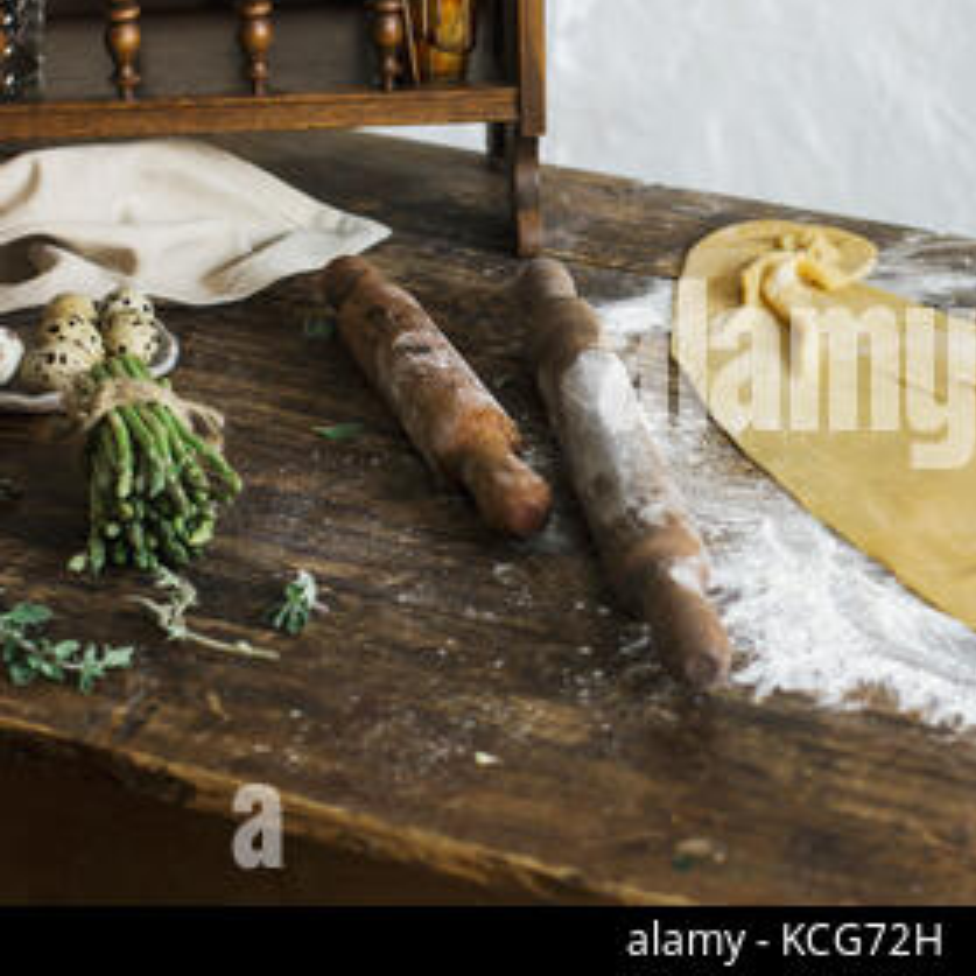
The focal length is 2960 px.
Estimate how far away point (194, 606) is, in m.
1.985
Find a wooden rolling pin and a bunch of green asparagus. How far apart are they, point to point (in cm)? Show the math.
Wooden rolling pin: at (620, 477), depth ≈ 205.7 cm
Bunch of green asparagus: at (148, 481), depth ≈ 200.2 cm
Offset across the image ≈ 31.6 cm
Depth offset = 205.7 − 200.2 = 5.5 cm
Total distance = √(offset across the image² + depth offset²) = √(31.6² + 5.5²) = 32.1 cm
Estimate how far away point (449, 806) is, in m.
1.787
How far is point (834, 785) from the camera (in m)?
1.817
